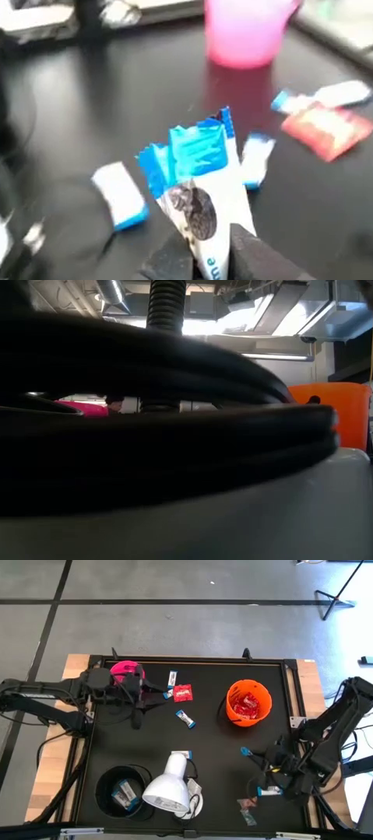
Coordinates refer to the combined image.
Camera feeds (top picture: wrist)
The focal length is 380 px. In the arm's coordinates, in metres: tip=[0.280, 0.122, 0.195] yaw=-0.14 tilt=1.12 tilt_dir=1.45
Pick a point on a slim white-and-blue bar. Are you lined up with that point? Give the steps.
Slim white-and-blue bar: at (198, 175)
Where the gripper would land if lowered straight down: (212, 241)
Offset right in the image ≈ -0.004 m
Offset up in the image ≈ 0.004 m
Image right, in the arm's axes = (cos(yaw), sin(yaw)) = (cos(-0.14), sin(-0.14)) = (0.990, -0.140)
Image up, in the arm's axes = (-sin(yaw), cos(yaw)) = (0.140, 0.990)
Move = offset right × image right + offset up × image up = -0.004 × (0.990, -0.140) + 0.004 × (0.140, 0.990) = (-0.003, 0.005) m
New position = tip + move = (0.280, 0.122) + (-0.003, 0.005) = (0.277, 0.127) m
Length of the move = √((-0.003)² + 0.005²) = 0.006 m
Lined up (within 0.02 m)? 0.006 < 0.02, so yes
